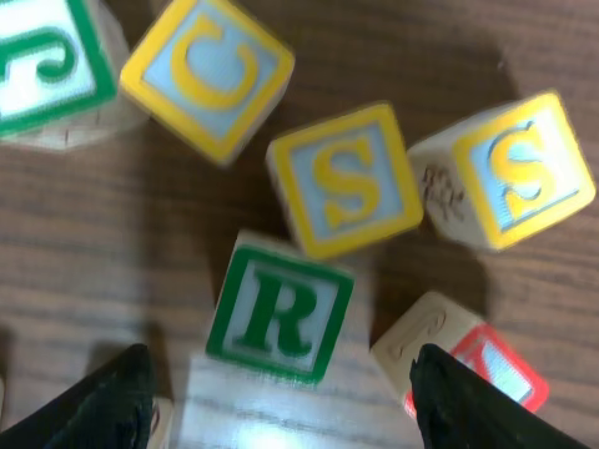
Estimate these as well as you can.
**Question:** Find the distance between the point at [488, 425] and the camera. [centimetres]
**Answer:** About 6.4 centimetres.

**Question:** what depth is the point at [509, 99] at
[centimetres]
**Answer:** About 13.0 centimetres.

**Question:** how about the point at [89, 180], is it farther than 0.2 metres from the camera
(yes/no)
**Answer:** No.

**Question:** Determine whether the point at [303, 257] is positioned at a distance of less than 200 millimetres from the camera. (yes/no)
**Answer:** Yes.

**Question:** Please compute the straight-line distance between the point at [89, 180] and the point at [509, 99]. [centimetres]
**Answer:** About 13.2 centimetres.

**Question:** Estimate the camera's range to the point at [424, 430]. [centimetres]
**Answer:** About 9.1 centimetres.

